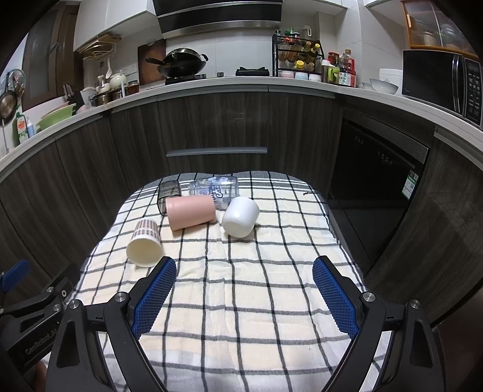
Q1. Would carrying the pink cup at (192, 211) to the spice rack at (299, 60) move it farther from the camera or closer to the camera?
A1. farther

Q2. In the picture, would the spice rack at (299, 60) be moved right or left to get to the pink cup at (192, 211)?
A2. left

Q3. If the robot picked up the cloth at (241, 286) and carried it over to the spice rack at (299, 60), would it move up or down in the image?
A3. up

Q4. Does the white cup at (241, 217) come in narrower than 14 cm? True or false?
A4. true

